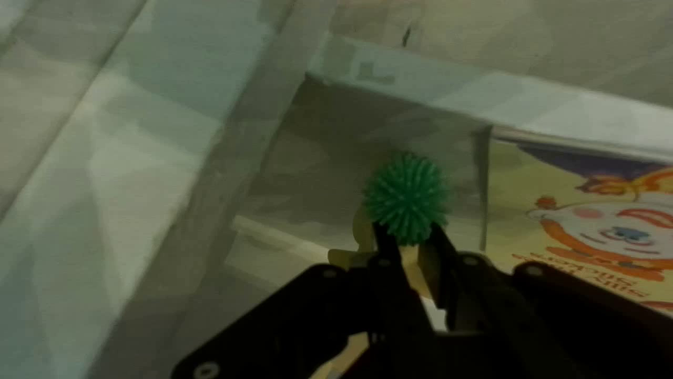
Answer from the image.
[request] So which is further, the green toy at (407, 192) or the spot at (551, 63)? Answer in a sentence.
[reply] Comparing how far the green toy at (407, 192) and the spot at (551, 63) are from the camera, the farther is the spot at (551, 63).
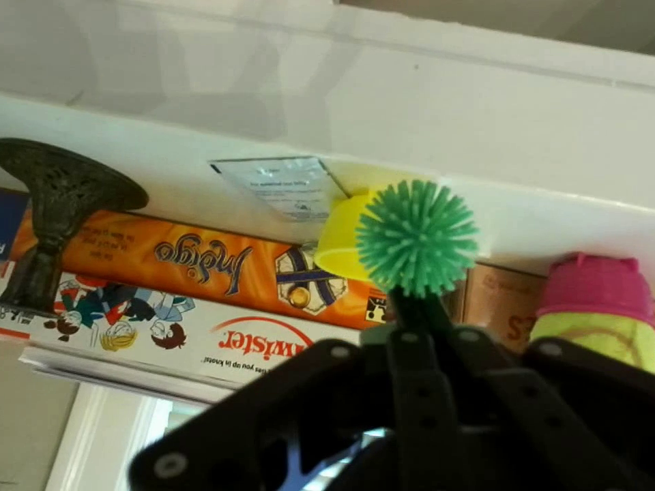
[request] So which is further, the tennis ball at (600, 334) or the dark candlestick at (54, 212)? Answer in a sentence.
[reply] Comparing how far the tennis ball at (600, 334) and the dark candlestick at (54, 212) are from the camera, the farther is the dark candlestick.
